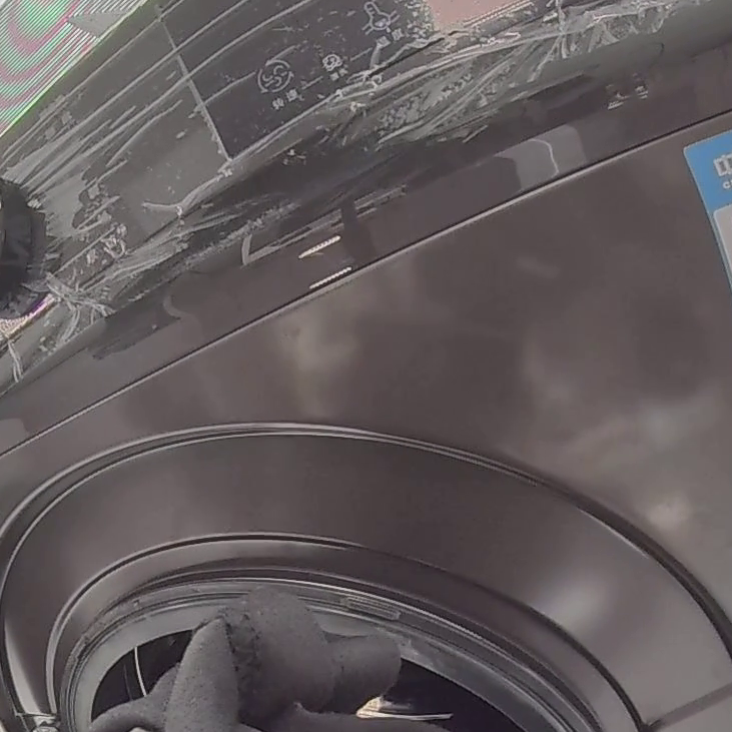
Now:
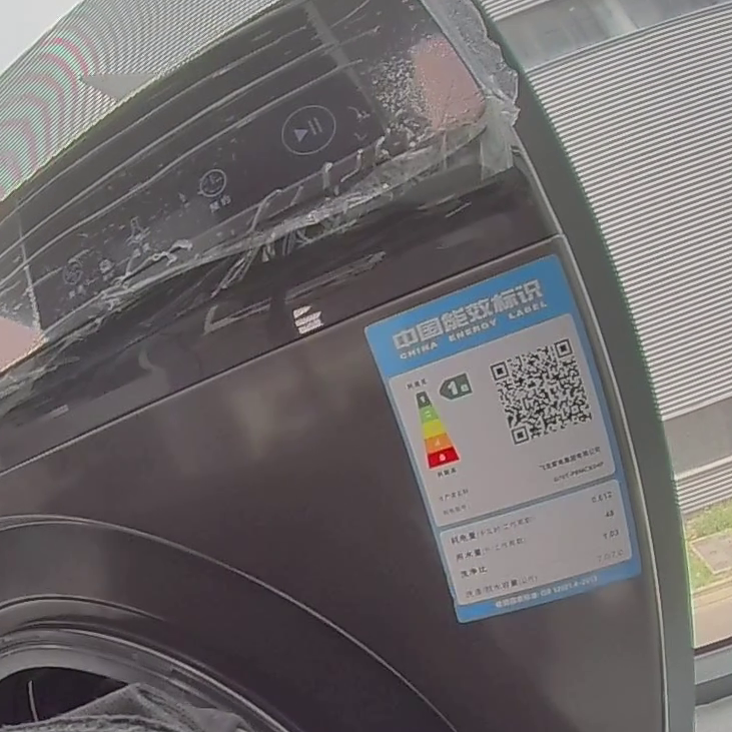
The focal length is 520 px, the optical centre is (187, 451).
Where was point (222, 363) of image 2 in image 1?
[511, 188]
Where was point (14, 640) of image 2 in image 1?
[153, 599]
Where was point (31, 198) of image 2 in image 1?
[182, 2]
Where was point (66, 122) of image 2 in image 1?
[80, 42]
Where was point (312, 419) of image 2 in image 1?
[629, 260]
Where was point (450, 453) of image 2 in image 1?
out of view
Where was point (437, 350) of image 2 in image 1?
out of view
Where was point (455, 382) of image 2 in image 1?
out of view
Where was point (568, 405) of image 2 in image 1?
out of view
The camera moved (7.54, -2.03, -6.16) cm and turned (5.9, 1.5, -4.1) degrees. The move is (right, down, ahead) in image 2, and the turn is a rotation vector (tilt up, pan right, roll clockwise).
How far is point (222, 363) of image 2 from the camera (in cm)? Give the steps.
In image 1: (511, 188)
Lens distortion: too large to triangulate
Depth by eye: about 18.7 cm
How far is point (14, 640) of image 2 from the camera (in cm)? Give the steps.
In image 1: (153, 599)
Lens distortion: too large to triangulate
Depth by eye: about 29.0 cm
